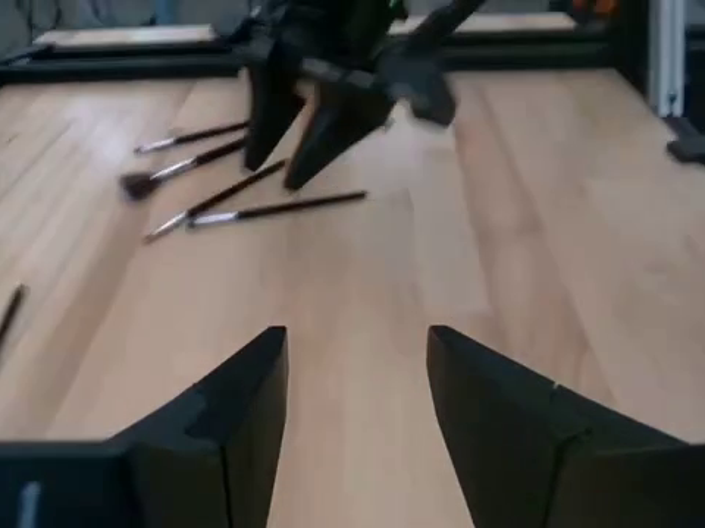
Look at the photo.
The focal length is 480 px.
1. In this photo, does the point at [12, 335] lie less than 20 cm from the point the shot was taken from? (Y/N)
N
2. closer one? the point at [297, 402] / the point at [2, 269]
the point at [297, 402]
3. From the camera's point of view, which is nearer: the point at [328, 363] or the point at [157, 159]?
the point at [328, 363]
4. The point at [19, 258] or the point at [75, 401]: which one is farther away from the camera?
the point at [19, 258]
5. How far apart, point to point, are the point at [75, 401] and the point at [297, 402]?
12 cm
